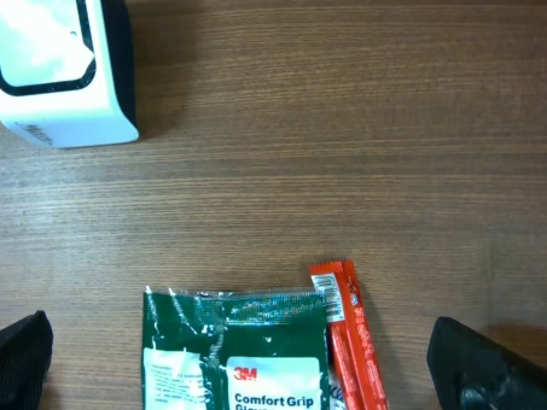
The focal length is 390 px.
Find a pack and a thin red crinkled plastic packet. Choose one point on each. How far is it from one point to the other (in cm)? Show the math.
Pack: pixel (234, 344), depth ≈ 26.1 cm
Thin red crinkled plastic packet: pixel (333, 275), depth ≈ 27.1 cm
Gap in the image plane ≈ 8.1 cm
Depth gap = 27.1 - 26.1 = 1.0 cm
Straight-line distance = √(gap in the image plane² + depth gap²) = √(8.1² + 1.0²) = 8.2 cm
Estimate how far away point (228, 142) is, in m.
0.300
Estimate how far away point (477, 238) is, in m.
0.270
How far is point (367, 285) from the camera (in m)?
0.278
